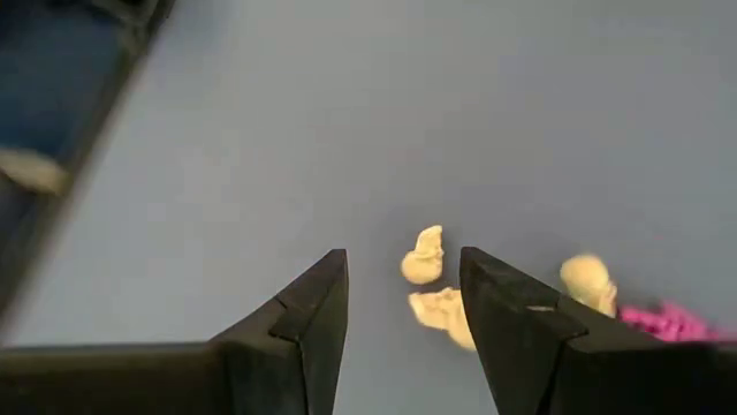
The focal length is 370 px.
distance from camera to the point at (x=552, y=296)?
0.073 m.
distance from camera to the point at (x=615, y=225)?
0.139 m.
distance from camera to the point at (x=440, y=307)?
0.147 m.
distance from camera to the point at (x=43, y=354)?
0.037 m.
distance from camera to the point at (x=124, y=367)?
0.036 m.
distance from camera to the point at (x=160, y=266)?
0.213 m.
